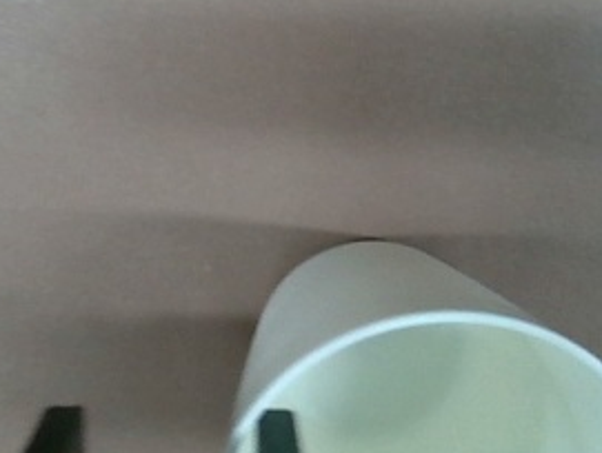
Work out how far point (x=540, y=245) is from the camera's viewpoint. [mm] Digits only. Answer: 226
Estimate the distance between the camera and point (x=238, y=449). [mm] Digits only. Answer: 147
How far does the camera sit from point (x=294, y=194), in mm? Digits only. Answer: 217
What's the camera depth reading for point (x=301, y=345), in mm? Digits only. Answer: 150
